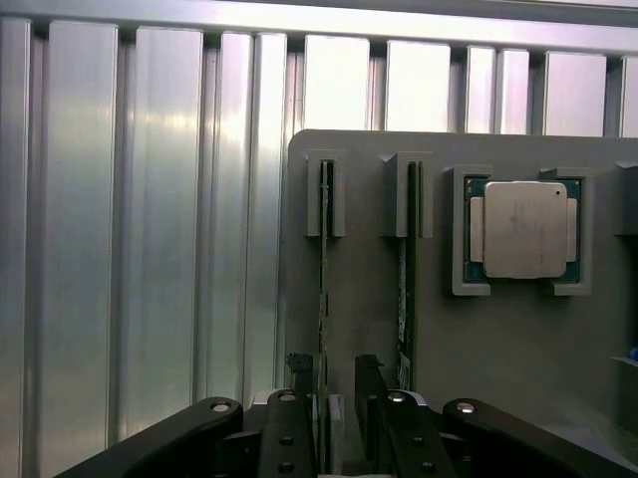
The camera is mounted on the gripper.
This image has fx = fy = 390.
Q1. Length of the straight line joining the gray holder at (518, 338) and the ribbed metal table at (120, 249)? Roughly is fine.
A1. 20 cm.

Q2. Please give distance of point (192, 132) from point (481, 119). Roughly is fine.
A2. 14 cm.

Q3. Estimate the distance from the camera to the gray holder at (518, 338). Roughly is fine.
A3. 19 cm.

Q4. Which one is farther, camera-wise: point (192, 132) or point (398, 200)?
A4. Point (192, 132).

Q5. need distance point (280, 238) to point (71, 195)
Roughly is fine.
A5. 10 cm.

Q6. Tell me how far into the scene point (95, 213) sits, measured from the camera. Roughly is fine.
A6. 19 cm.

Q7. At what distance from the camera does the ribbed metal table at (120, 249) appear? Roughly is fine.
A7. 19 cm.

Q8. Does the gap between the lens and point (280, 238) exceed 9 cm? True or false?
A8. True.

